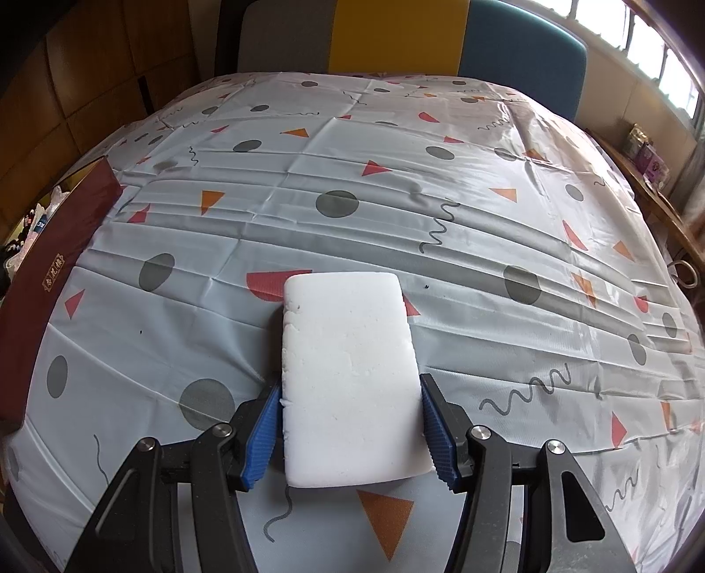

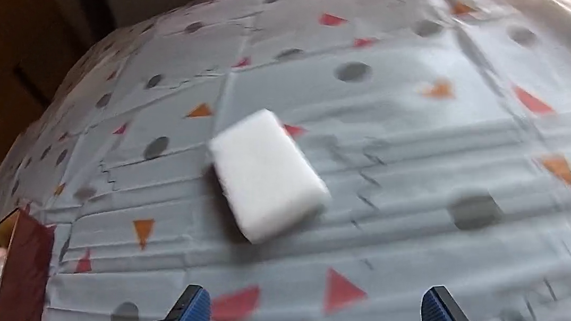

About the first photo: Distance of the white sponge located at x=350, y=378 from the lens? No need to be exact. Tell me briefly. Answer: The range from the camera to the white sponge located at x=350, y=378 is 11 centimeters.
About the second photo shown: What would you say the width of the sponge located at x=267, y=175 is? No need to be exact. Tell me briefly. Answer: The real width of the sponge located at x=267, y=175 is roughly 6 centimeters.
